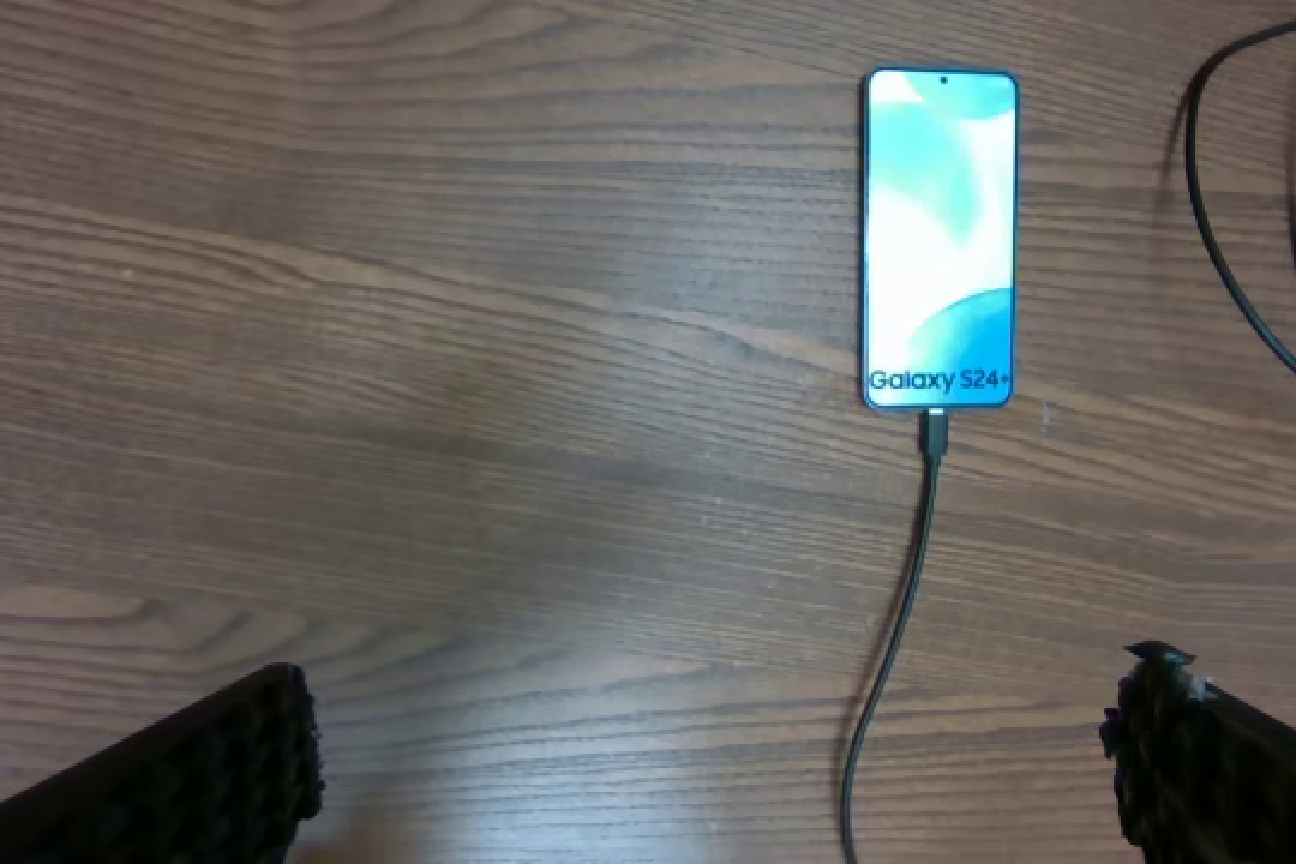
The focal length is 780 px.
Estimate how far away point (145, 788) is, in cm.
6.2
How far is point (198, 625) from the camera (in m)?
0.343
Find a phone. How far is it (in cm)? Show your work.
Position in the image: (939, 111)
Edges: (935, 407), (942, 71)
Size in pixels = sqrt((942 - 935)**2 + (407 - 71)**2) = 336 px
Physical size ~ 15.6 cm
Distance from the camera = focal length * physical size / size in pixels = 780 * 15.6 / 336 = 36.2 cm
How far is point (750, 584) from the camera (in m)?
0.376
